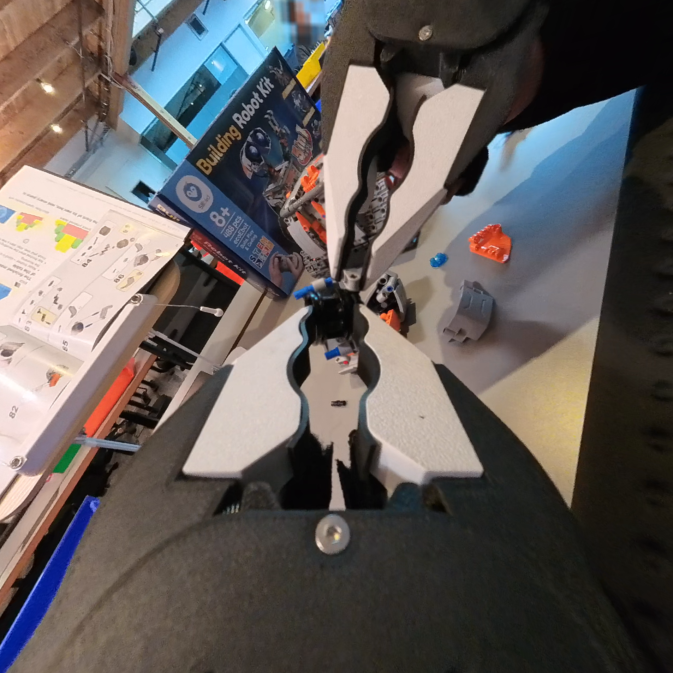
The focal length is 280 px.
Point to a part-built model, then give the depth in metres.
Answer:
[308, 214], 0.335 metres

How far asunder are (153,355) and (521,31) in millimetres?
1821

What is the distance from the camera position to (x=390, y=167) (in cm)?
17.9

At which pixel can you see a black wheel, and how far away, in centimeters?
(328, 322), 14.7 centimeters

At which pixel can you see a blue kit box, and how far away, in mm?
[246, 174], 422 mm

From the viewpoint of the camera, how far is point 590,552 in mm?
118

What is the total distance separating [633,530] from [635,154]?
0.23m

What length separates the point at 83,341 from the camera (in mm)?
314

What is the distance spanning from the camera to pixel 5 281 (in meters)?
0.35

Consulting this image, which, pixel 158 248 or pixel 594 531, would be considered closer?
pixel 594 531

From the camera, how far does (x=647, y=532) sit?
109 millimetres

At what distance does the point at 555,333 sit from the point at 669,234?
0.07 meters

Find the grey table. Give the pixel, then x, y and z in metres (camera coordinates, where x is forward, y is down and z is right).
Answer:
(547,236), at (0.220, -0.078, 0.163)

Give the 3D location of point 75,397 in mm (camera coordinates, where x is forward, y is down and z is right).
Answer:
(298, 63, -273)

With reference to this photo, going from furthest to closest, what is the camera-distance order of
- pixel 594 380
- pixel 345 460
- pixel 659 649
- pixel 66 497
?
1. pixel 66 497
2. pixel 345 460
3. pixel 594 380
4. pixel 659 649

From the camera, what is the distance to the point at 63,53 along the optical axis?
3.90 meters

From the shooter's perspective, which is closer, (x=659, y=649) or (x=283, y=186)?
(x=659, y=649)

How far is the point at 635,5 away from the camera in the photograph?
16.9 cm

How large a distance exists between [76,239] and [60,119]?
7335 millimetres

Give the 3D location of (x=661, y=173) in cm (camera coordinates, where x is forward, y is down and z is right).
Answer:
(17.0, -9.8, 19.4)

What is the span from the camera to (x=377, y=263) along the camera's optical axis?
154 mm
